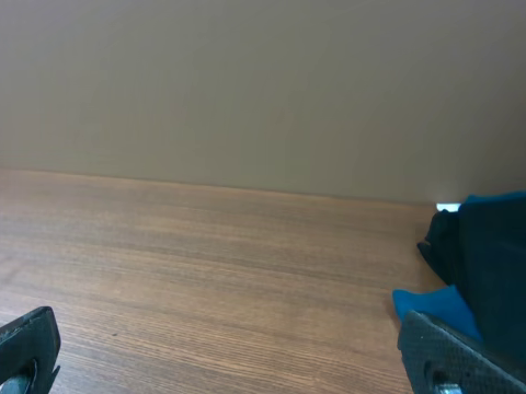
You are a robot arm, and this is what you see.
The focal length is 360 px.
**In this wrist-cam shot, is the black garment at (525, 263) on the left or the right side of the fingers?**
Right!

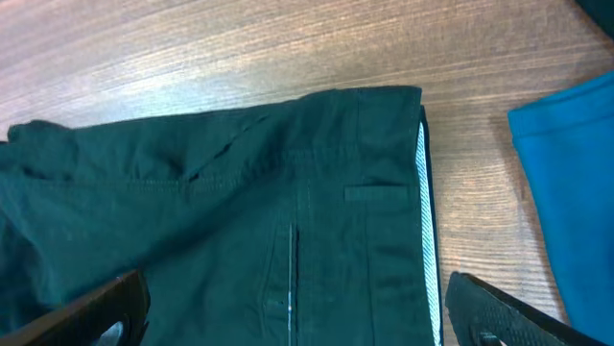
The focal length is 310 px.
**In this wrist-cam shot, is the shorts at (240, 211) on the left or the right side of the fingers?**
Left!

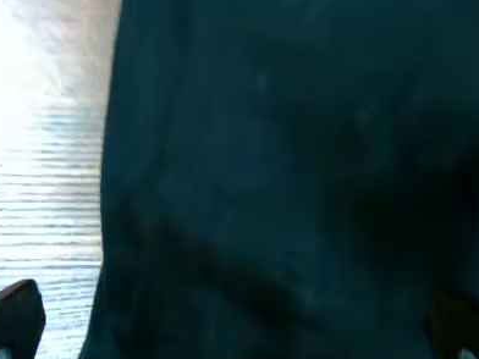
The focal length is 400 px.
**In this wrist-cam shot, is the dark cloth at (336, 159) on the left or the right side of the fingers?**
Right!

